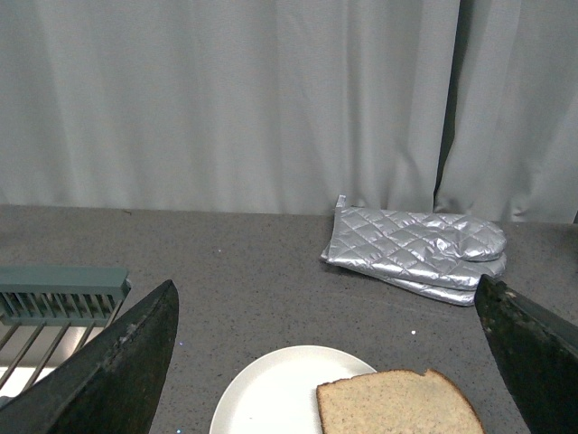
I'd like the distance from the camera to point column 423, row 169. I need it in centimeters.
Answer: 58.4 centimetres.
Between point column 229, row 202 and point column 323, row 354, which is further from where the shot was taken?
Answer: Point column 229, row 202.
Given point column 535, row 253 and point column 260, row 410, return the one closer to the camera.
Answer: Point column 260, row 410.
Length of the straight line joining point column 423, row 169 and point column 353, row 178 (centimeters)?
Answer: 11.3 centimetres.
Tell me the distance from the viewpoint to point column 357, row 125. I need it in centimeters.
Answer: 56.5 centimetres.
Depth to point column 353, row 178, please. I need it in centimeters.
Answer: 61.9 centimetres.
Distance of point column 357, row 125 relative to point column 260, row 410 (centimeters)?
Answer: 42.1 centimetres.
